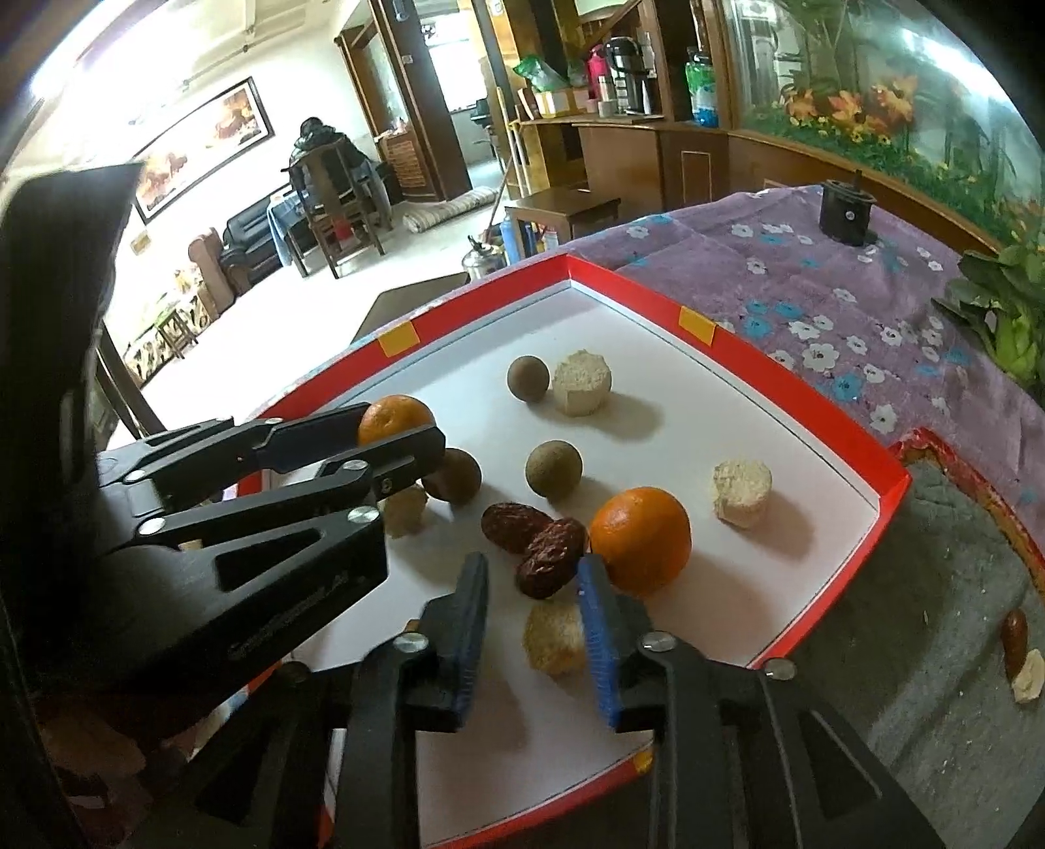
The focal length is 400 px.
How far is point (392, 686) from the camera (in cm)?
6.3
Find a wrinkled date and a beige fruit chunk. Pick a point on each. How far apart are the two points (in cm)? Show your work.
Wrinkled date: at (553, 555), depth: about 12.7 cm
Beige fruit chunk: at (742, 484), depth: about 13.9 cm
Gap in the image plane: about 7.7 cm
Depth gap = 13.9 - 12.7 = 1.2 cm
Distance = sqrt(gap in the image plane^2 + depth gap^2) = sqrt(7.7^2 + 1.2^2) = 7.8 cm
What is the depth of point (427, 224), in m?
2.712
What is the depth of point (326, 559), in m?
0.073
